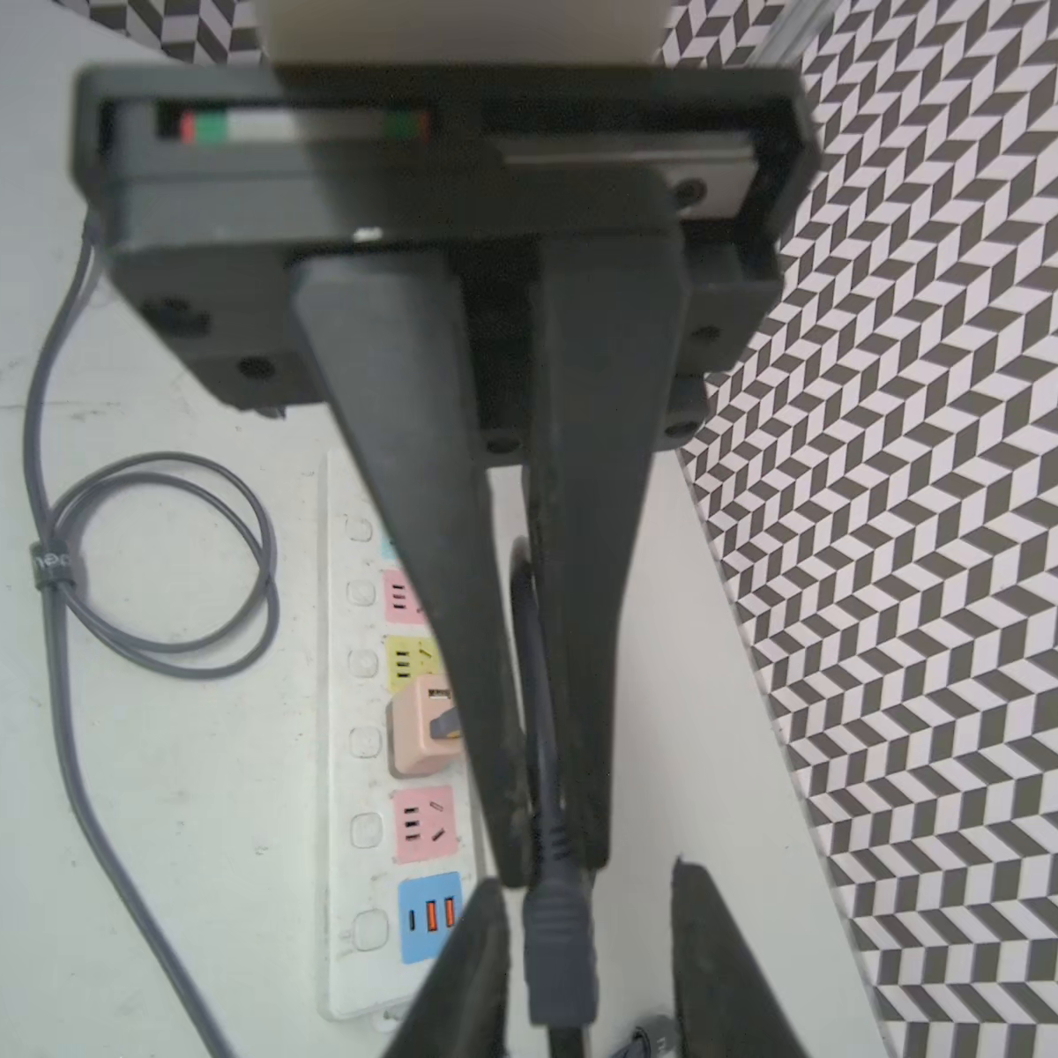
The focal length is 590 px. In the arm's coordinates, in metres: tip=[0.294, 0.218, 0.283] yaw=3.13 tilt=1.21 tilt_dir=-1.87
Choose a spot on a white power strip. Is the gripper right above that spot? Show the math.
White power strip: pixel (399, 850)
Spot straight below the gripper: (574, 890)
Gap right in the image ≈ 0.083 m (as if seen from straight overhead; perspective puts the point's pixel left of the landing spot)
Gap up in the image ≈ 0.059 m
Image right, in the arm's axes = (cos(yaw), sin(yaw)) = (cos(3.13), sin(3.13)) = (-1.000, 0.012)
Image up, in the arm's axes = (-sin(yaw), cos(yaw)) = (-0.012, -1.000)
Move = gap right × image right + gap up × image up = 0.083 × (-1.000, 0.012) + 0.059 × (-0.012, -1.000) = (-0.084, -0.058) m
Goal = tip + move = (0.294, 0.218) + (-0.084, -0.058) = (0.210, 0.160) m
Distance to move = √((-0.084)² + (-0.058)²) = 0.102 m
Lined up (within 0.02 m)? 0.102 ≥ 0.02, so no
